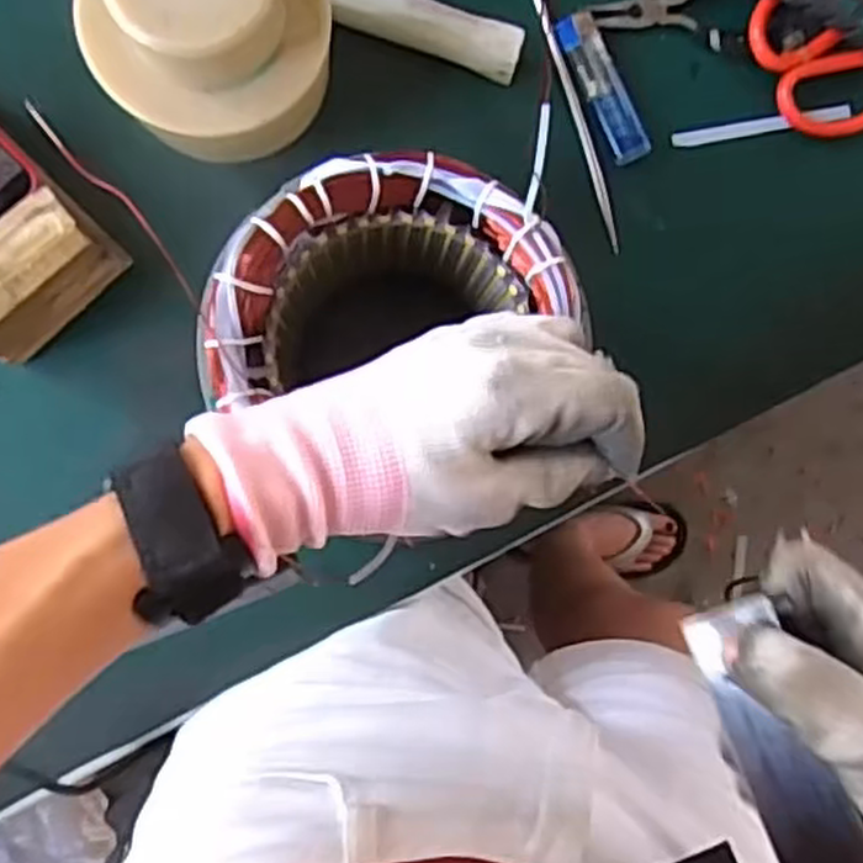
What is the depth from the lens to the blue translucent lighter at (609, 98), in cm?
52.5
